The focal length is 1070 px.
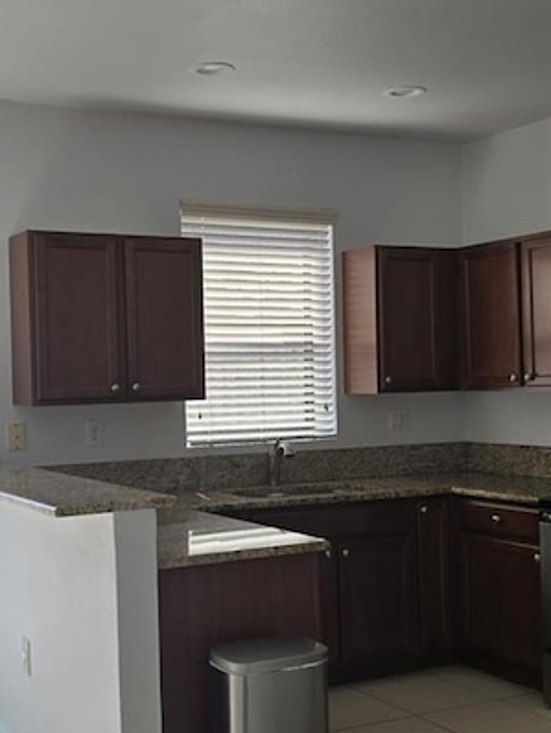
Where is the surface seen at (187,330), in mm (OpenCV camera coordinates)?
(-395, -159, 4763)

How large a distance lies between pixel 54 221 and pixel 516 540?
2495mm

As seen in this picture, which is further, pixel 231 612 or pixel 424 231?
pixel 424 231

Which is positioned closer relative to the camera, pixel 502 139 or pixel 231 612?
pixel 231 612

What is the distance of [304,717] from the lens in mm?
3045

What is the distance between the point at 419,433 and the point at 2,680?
105 inches

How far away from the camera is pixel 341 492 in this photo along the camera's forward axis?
4882 mm

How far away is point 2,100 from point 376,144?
201 cm

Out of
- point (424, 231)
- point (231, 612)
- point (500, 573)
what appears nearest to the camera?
point (231, 612)

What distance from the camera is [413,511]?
504cm

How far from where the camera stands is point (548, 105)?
16.8ft

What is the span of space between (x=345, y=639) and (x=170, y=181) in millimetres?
2279

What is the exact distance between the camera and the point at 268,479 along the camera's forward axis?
5.27 metres

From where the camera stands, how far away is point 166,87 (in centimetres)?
453

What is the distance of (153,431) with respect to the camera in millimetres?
4991

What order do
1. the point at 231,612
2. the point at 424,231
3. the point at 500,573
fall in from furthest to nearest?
the point at 424,231
the point at 500,573
the point at 231,612

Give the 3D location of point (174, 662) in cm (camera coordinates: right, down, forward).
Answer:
(-30, 87, 315)

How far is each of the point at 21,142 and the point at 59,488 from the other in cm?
201

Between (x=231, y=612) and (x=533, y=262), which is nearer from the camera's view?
(x=231, y=612)

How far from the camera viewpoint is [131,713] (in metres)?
2.97

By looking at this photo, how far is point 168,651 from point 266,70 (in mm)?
2366

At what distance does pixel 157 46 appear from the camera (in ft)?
13.0

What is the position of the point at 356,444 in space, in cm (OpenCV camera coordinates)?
(42, 41, 562)
